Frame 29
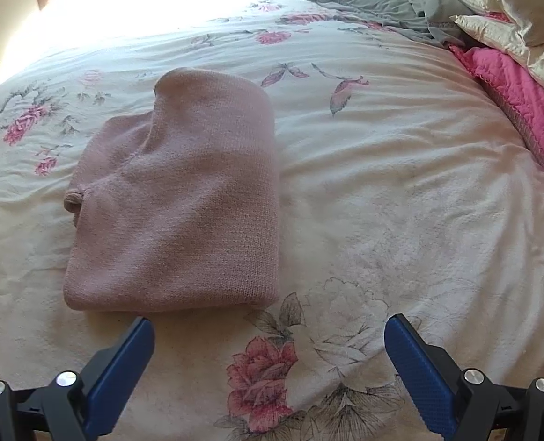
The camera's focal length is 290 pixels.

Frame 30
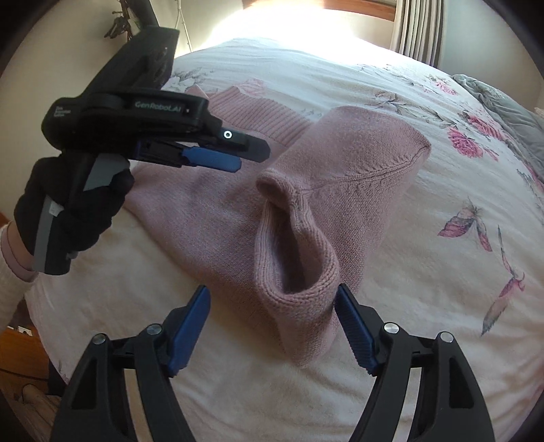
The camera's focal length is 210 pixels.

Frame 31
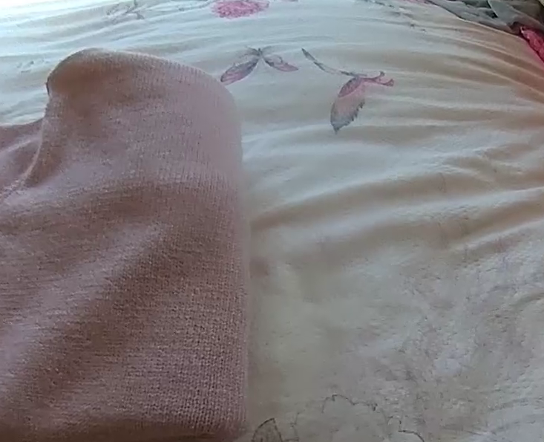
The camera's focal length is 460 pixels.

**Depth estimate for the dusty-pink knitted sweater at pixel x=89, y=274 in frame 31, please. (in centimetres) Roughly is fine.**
22

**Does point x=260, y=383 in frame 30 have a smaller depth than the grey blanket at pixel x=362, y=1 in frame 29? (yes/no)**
yes

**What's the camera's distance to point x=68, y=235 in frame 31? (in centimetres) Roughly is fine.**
24

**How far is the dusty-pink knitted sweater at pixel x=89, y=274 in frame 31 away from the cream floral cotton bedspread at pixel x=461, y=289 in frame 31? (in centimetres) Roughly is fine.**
24

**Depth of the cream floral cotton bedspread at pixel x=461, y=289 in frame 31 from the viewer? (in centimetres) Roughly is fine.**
30

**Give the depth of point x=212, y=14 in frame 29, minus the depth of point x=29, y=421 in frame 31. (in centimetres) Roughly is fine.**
64

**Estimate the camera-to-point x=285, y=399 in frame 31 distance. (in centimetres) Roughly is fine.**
24

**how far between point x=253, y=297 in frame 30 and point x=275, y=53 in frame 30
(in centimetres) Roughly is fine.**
63

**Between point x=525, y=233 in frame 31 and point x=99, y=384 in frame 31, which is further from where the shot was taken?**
point x=525, y=233 in frame 31

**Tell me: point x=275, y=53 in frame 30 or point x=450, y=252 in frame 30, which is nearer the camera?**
point x=450, y=252 in frame 30

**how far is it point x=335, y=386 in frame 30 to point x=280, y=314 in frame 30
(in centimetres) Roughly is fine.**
10

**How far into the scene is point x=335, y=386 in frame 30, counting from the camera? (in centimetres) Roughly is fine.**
13

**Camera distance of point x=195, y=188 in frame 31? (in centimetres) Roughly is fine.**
24

